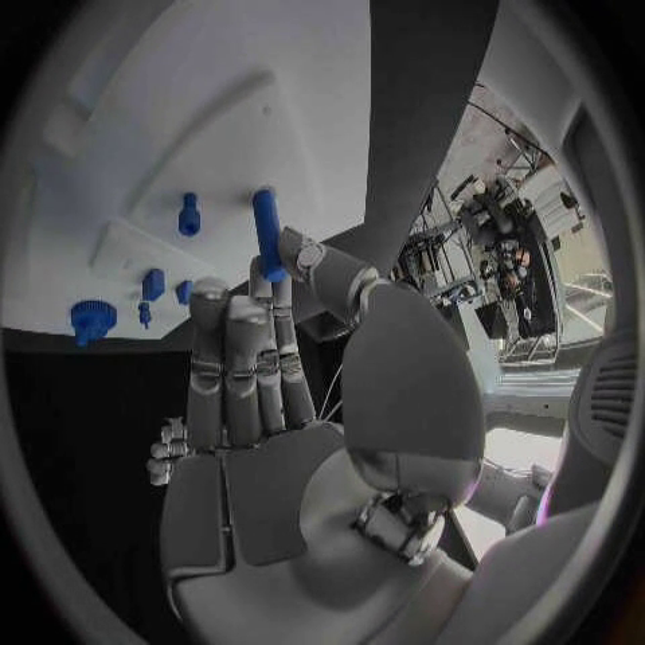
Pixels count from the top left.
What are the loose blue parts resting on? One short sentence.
The blue parts are resting on a white tabletop.
I need to know: is point <397, 180> nearer the camera than the blue peg seen at <268, 230> is? Yes or no?
No
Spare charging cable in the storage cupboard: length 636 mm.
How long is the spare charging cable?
636 mm
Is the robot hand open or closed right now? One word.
Open
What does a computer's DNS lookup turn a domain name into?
An IP address
Tell me which of point <171, 335> and point <234, 174> is more distant from the lens.
Point <171, 335>
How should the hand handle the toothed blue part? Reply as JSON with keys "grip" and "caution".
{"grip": "pinch it lightly across opposite sides of the rim", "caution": "avoid squeezing hard on the teeth"}
Could you figure out which of point <176, 319> and point <421, 268> is farther away?
Point <421, 268>
